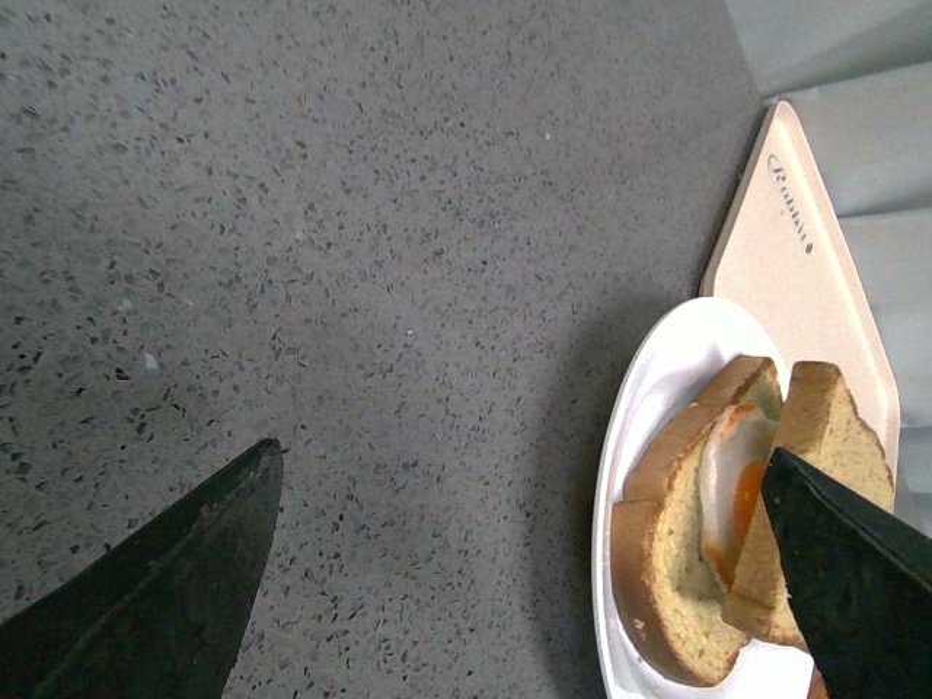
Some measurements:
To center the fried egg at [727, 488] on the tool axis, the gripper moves 4.2 inches to the right and 4.3 inches down.
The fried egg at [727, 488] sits 7.6 inches from the gripper's fingertips.
